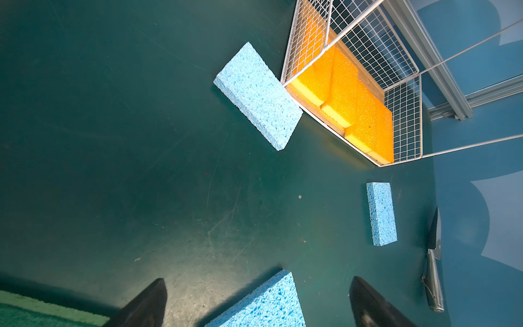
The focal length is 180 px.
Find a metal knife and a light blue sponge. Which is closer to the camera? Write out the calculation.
Metal knife: at (431, 279), depth: about 45.6 cm
Light blue sponge: at (246, 79), depth: about 22.6 cm
Comparison: 22.6 < 45.6
Closer: light blue sponge
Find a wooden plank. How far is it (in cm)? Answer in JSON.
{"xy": [315, 110], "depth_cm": 29.1}
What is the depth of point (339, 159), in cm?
33.6
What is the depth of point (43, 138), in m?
0.139
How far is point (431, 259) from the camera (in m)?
0.480
